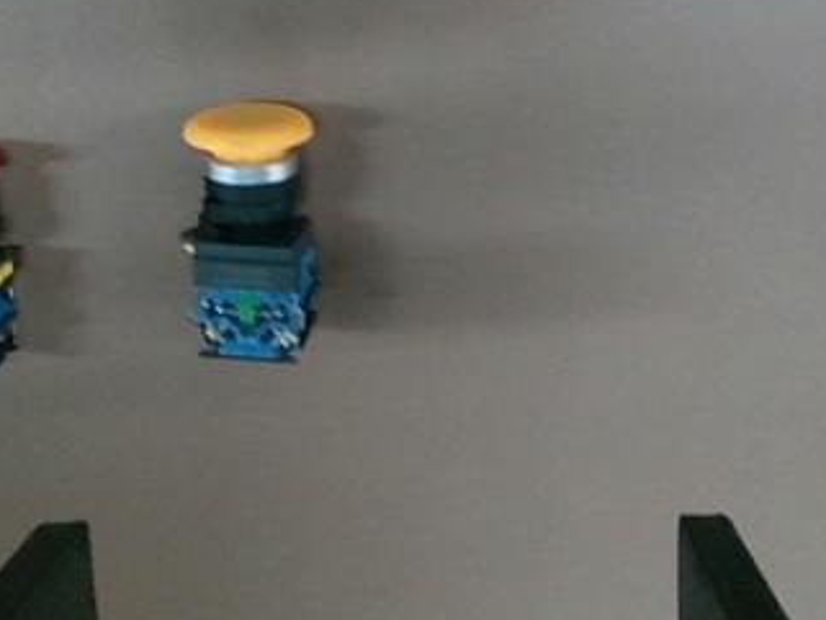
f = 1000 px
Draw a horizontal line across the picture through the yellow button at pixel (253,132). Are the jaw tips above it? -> No.
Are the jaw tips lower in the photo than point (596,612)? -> No.
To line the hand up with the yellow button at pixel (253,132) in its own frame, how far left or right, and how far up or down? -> The gripper should go 47 millimeters to the left and 56 millimeters up.
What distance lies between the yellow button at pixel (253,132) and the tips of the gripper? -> 159 millimeters from the fingertips.
